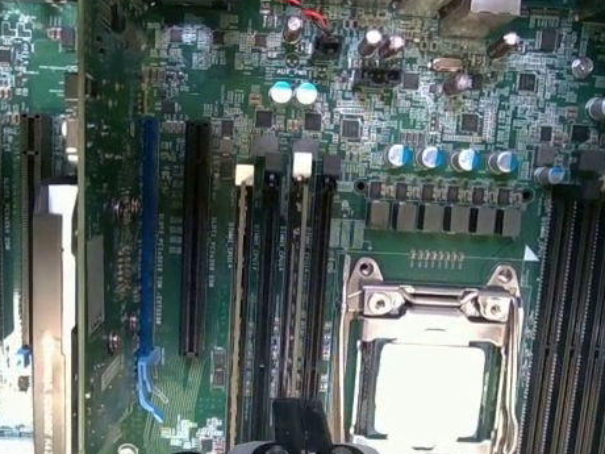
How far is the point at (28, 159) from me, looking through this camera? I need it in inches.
7.3 in.
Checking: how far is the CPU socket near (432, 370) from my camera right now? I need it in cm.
20.6 cm.
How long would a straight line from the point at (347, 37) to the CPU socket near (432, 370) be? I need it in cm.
13.2 cm.
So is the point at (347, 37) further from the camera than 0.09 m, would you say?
Yes.
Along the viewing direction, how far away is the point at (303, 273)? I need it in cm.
20.2 cm.
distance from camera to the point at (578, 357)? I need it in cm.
21.9 cm.
